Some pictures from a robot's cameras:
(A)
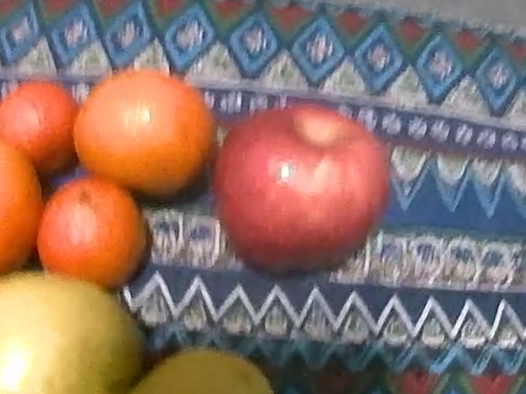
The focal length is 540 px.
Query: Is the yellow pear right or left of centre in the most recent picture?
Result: left
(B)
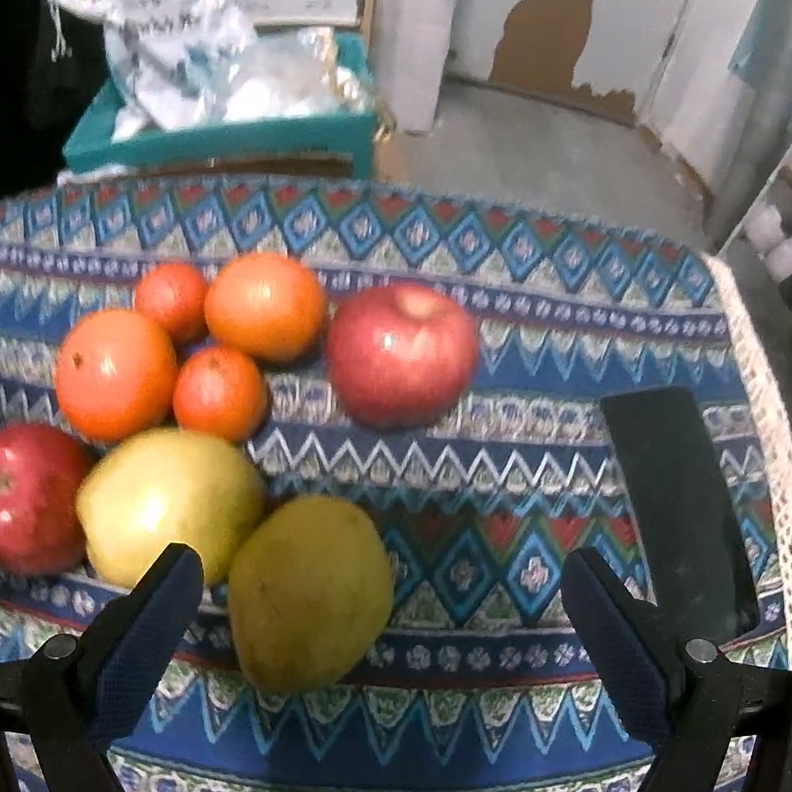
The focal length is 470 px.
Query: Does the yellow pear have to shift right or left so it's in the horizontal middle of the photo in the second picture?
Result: right
